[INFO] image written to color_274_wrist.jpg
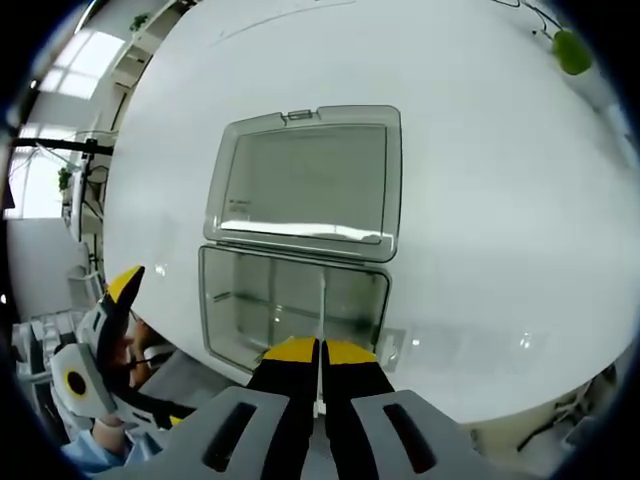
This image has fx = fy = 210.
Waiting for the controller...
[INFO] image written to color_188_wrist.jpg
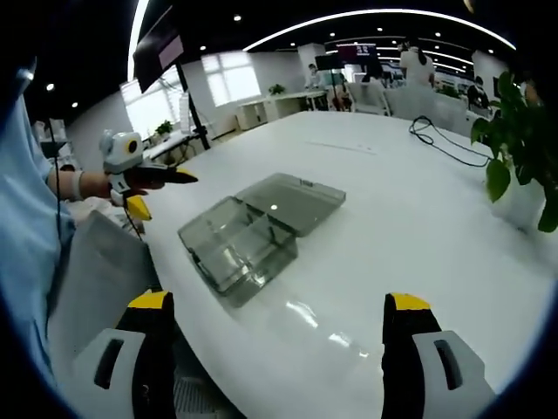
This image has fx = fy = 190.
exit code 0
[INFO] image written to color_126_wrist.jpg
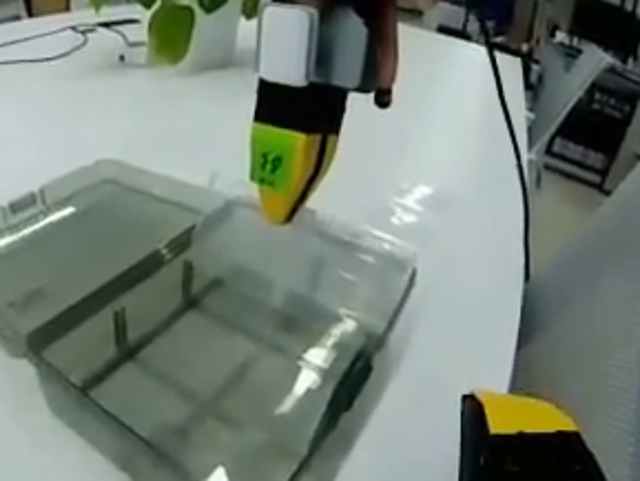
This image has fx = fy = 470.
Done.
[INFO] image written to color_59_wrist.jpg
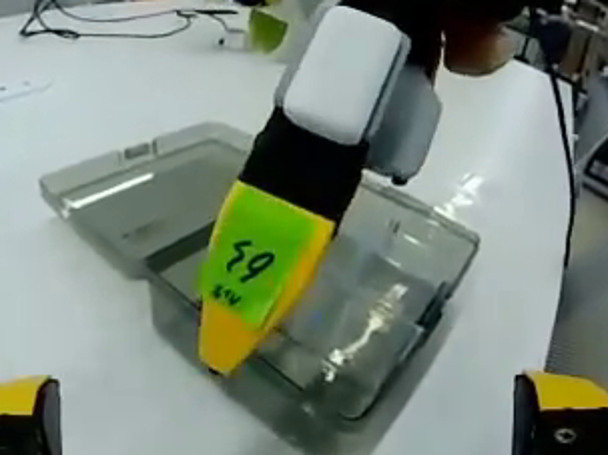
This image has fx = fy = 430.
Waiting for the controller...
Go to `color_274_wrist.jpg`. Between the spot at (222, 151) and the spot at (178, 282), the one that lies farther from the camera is the spot at (178, 282).
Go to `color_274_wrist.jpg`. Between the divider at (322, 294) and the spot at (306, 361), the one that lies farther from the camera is the divider at (322, 294).
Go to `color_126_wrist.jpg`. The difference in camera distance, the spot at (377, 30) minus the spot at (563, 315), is -0.116 meters.
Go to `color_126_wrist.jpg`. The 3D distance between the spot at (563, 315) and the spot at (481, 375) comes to 0.099 meters.
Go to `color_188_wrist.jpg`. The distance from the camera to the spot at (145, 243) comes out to 0.340 meters.
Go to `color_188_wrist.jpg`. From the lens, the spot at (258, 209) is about 0.278 meters away.
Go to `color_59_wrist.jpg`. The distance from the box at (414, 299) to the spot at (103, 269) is 0.189 meters.
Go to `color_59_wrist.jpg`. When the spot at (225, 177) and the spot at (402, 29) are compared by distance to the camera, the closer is the spot at (402, 29).
